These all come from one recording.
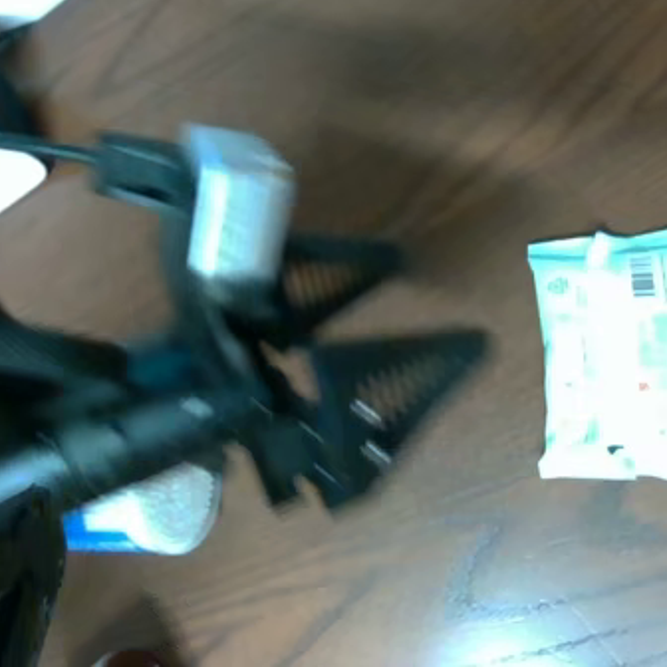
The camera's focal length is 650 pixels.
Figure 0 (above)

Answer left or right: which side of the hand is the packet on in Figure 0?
right
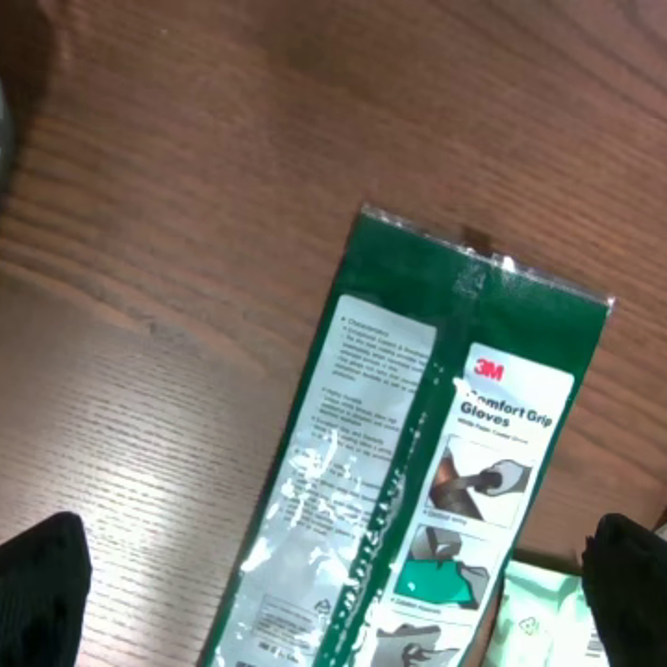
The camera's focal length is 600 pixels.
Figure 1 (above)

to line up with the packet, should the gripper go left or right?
right
